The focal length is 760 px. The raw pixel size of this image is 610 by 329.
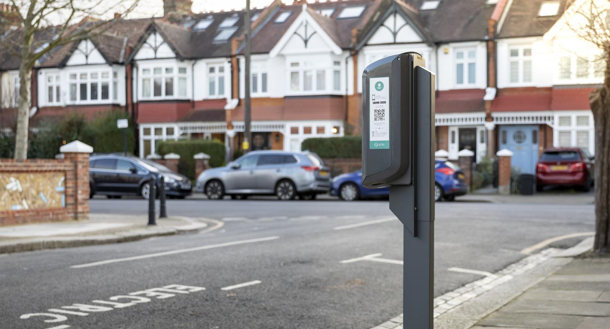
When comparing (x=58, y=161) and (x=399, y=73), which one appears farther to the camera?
(x=58, y=161)

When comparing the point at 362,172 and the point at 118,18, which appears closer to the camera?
the point at 362,172

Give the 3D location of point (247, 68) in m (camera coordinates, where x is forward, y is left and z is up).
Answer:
(29.58, 2.22, 3.76)

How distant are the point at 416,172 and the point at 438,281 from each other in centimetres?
520

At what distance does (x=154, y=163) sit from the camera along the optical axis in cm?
2782

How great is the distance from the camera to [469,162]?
92.9 feet

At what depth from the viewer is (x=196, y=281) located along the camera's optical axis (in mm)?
8396

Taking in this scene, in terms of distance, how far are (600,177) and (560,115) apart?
2342cm

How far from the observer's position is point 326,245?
11.8 metres

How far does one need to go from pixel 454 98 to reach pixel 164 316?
3015 centimetres

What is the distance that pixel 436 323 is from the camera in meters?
6.58

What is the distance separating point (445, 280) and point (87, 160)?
31.9 ft

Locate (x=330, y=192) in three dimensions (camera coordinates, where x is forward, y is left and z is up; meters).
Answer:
(25.86, -0.89, -0.95)

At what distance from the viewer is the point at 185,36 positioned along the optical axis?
1684 inches

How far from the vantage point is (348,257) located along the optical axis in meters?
10.5

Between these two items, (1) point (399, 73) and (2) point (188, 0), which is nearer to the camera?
(1) point (399, 73)

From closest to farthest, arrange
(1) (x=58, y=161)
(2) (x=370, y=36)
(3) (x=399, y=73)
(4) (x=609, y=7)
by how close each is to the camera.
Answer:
(3) (x=399, y=73) → (4) (x=609, y=7) → (1) (x=58, y=161) → (2) (x=370, y=36)

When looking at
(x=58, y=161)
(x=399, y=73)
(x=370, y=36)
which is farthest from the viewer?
(x=370, y=36)

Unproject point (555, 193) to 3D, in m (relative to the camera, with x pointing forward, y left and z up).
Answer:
(27.01, -8.99, -1.05)

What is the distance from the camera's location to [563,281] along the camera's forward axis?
27.8ft

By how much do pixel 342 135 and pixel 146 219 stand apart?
17.7 m

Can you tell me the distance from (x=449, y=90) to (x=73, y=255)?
2710 cm

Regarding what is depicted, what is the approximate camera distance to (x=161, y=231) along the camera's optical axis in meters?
14.1
